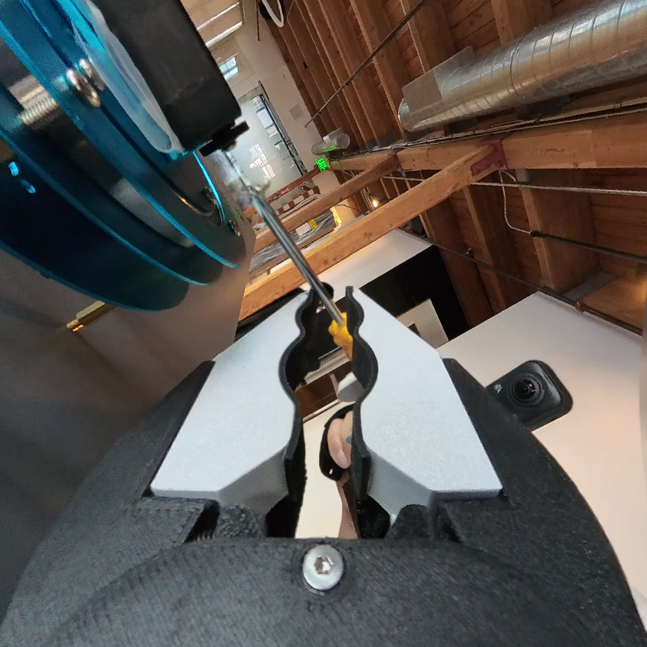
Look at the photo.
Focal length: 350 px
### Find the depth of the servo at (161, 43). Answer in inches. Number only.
3.4

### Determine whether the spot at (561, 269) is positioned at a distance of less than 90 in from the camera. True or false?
false

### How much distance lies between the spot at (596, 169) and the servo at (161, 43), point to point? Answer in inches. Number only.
135.9

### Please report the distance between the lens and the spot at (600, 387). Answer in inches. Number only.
86.7

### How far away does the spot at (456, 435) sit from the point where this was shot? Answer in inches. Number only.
2.9

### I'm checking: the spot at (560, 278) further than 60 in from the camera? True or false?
true

